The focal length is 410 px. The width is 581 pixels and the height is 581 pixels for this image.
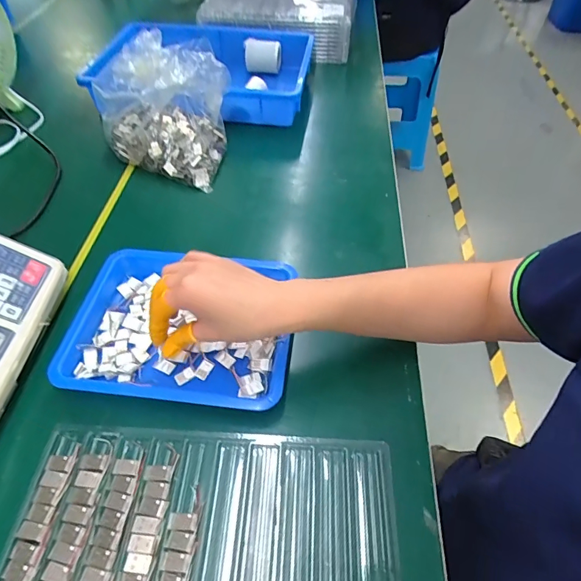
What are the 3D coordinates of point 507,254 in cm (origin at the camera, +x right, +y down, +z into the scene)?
(112.4, -18.5, 214.6)

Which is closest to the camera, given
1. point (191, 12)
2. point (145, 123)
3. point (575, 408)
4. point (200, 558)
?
point (575, 408)

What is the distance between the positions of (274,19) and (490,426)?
1169 millimetres

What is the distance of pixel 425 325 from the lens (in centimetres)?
37.6

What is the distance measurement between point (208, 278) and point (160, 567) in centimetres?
21.7

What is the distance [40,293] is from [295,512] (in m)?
0.327

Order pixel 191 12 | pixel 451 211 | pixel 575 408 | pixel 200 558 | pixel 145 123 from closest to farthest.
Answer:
1. pixel 575 408
2. pixel 200 558
3. pixel 145 123
4. pixel 191 12
5. pixel 451 211

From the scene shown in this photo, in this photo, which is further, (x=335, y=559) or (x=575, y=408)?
(x=335, y=559)

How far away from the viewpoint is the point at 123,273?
0.473 metres

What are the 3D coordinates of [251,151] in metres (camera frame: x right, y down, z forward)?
(-0.063, -0.225, 0.669)

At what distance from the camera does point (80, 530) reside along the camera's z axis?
0.315 m

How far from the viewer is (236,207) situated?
0.585 meters

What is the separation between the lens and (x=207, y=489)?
13.32 inches

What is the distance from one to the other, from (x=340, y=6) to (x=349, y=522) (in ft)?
2.844

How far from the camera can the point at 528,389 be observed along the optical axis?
116.0cm

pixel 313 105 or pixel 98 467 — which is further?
pixel 313 105

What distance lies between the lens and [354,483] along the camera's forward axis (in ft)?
1.131

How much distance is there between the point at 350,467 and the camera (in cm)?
35.0

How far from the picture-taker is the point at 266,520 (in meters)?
0.331

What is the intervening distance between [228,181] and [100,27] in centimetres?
105.1

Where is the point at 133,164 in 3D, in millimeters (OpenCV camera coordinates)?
(-234, -187, 614)

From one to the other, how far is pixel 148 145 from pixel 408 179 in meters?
1.472

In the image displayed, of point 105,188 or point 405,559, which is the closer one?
point 405,559
